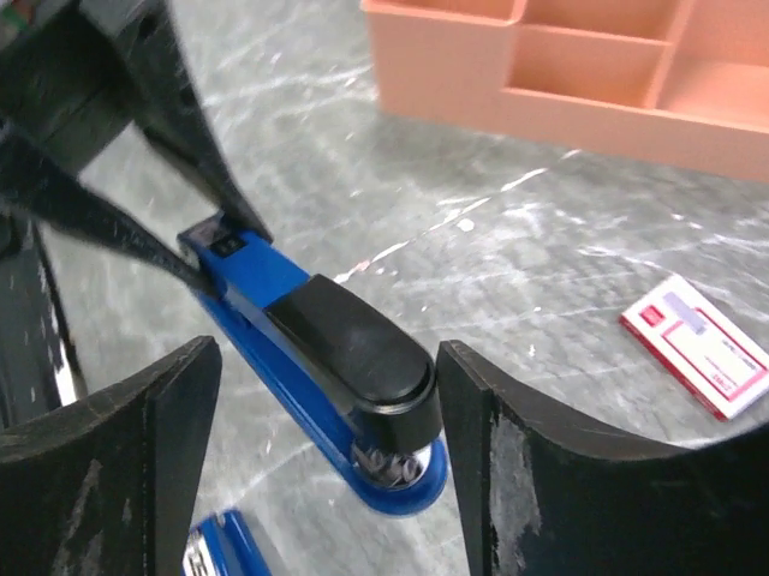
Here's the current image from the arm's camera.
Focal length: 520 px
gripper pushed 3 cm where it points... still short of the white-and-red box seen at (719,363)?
Yes
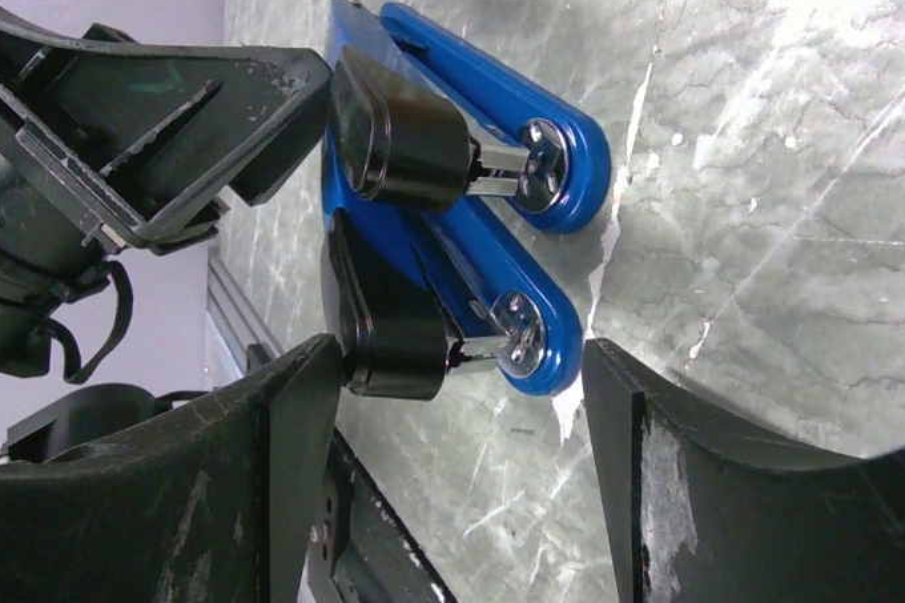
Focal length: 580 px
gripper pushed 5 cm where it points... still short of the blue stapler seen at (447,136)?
No
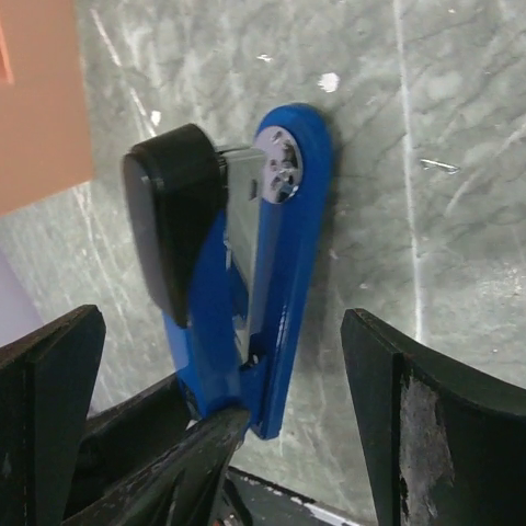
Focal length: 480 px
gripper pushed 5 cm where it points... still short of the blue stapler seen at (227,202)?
No
